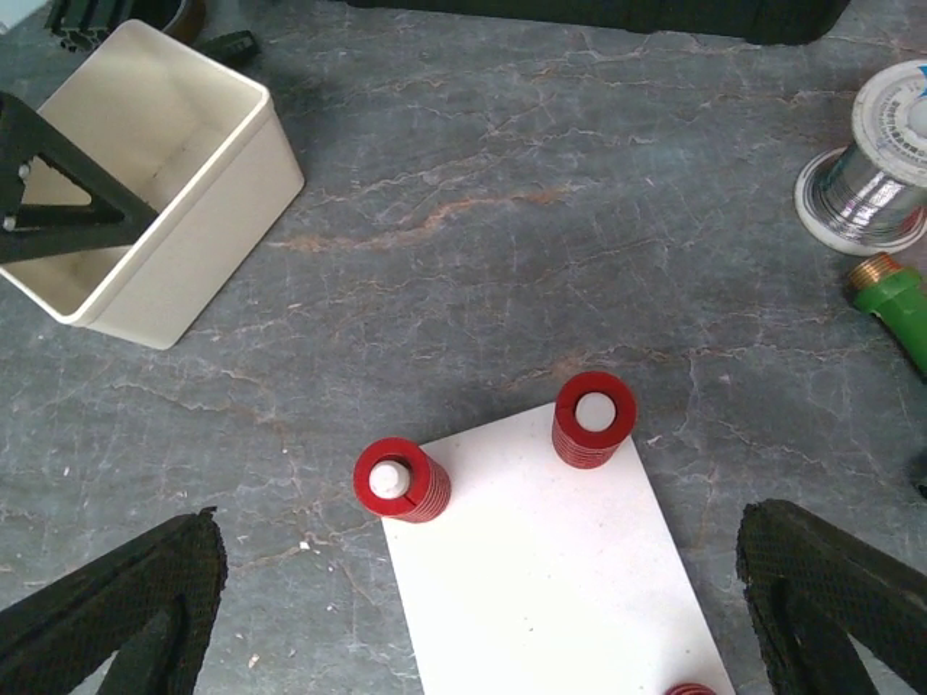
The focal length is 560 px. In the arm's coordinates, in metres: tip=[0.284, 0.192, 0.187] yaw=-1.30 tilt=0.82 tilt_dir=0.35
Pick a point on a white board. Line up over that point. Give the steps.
White board: pixel (545, 587)
Where the gripper would land: (503, 544)
Offset right in the picture ≈ 0.017 m
Offset up in the picture ≈ -0.017 m
Picture right, in the arm's axes = (cos(yaw), sin(yaw)) = (cos(-1.30), sin(-1.30)) = (0.267, -0.964)
Picture up, in the arm's axes = (-sin(yaw), cos(yaw)) = (0.964, 0.267)
Move = offset right × picture right + offset up × picture up = 0.017 × (0.267, -0.964) + (-0.017) × (0.964, 0.267) = (-0.012, -0.021) m
Goal = tip + move = (0.284, 0.192) + (-0.012, -0.021) = (0.272, 0.171) m
Length of the move = √((-0.012)² + (-0.021)²) = 0.024 m
Lined up to begin with (within 0.02 m)? 0.024 ≥ 0.02, so no
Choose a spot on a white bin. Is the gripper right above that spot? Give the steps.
White bin: pixel (189, 131)
Where the gripper would land: (503, 544)
Offset right in the picture ≈ -0.188 m
Offset up in the picture ≈ 0.242 m
Picture right, in the arm's axes = (cos(yaw), sin(yaw)) = (cos(-1.30), sin(-1.30)) = (0.267, -0.964)
Picture up, in the arm's axes = (-sin(yaw), cos(yaw)) = (0.964, 0.267)
Move = offset right × picture right + offset up × picture up = -0.188 × (0.267, -0.964) + 0.242 × (0.964, 0.267) = (0.183, 0.246) m
Goal = tip + move = (0.284, 0.192) + (0.183, 0.246) = (0.467, 0.438) m
Length of the move = √(0.183² + 0.246²) = 0.307 m
Lined up (within 0.02 m)? 0.307 ≥ 0.02, so no
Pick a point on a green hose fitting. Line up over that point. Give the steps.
Green hose fitting: pixel (890, 293)
Where the gripper would land: (503, 544)
Offset right in the picture ≈ 0.178 m
Offset up in the picture ≈ 0.105 m
Picture right, in the arm's axes = (cos(yaw), sin(yaw)) = (cos(-1.30), sin(-1.30)) = (0.267, -0.964)
Picture up, in the arm's axes = (-sin(yaw), cos(yaw)) = (0.964, 0.267)
Move = offset right × picture right + offset up × picture up = 0.178 × (0.267, -0.964) + 0.105 × (0.964, 0.267) = (0.149, -0.144) m
Goal = tip + move = (0.284, 0.192) + (0.149, -0.144) = (0.433, 0.048) m
Length of the move = √(0.149² + (-0.144)²) = 0.207 m
Lined up to begin with (within 0.02 m)? 0.207 ≥ 0.02, so no
